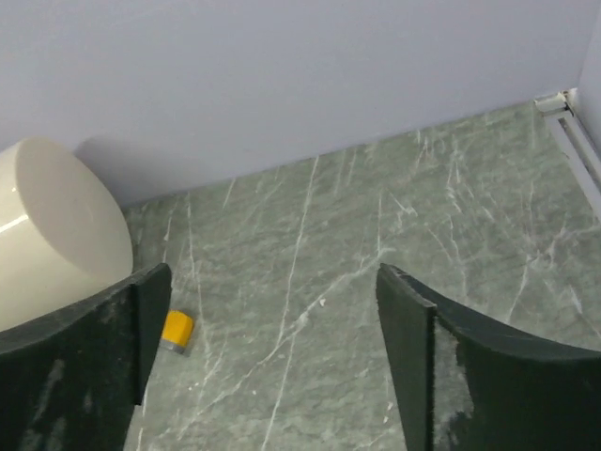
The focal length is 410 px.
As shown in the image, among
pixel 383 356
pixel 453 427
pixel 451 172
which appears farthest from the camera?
pixel 451 172

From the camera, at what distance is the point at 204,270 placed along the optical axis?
628mm

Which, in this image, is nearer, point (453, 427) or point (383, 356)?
point (453, 427)

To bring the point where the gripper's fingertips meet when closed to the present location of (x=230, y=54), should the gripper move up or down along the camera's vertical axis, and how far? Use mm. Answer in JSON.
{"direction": "up", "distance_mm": 235}

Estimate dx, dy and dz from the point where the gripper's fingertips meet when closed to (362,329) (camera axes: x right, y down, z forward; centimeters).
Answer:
(8.7, 11.0, 35.5)

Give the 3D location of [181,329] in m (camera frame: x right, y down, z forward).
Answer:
(-0.166, 0.144, 0.562)

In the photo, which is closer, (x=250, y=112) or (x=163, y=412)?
(x=163, y=412)

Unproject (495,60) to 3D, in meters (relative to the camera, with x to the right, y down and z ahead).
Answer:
(0.258, -0.219, 0.544)

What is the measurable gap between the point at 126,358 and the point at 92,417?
0.021 metres

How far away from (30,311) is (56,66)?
12.78 inches

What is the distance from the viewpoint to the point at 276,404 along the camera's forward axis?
1.606 ft

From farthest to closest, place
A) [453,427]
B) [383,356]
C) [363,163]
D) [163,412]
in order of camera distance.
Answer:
[363,163], [163,412], [383,356], [453,427]

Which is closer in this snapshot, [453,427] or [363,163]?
[453,427]

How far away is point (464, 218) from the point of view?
53.8cm

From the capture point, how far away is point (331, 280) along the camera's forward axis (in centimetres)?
55.2

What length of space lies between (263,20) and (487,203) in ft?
1.195

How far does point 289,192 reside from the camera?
653 millimetres

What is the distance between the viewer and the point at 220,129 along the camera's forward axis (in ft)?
2.027

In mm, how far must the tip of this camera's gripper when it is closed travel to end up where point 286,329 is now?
404

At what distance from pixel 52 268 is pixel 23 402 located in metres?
0.497

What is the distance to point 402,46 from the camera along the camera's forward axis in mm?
520

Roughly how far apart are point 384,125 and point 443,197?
14.9cm

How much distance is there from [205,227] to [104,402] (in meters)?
0.585

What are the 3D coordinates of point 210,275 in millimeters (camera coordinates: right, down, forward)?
(-137, 76, 618)

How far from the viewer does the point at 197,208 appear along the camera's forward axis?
69.9 cm

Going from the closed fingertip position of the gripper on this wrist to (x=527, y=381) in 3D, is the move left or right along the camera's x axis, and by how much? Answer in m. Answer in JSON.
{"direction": "right", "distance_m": 0.043}

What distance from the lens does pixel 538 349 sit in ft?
0.225
